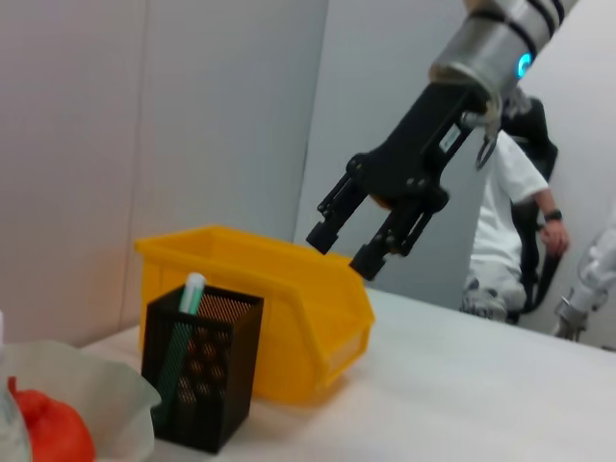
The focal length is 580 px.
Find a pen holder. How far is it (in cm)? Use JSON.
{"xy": [208, 346], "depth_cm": 43.5}
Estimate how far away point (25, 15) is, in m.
0.468
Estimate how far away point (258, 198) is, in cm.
90.0
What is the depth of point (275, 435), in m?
0.488
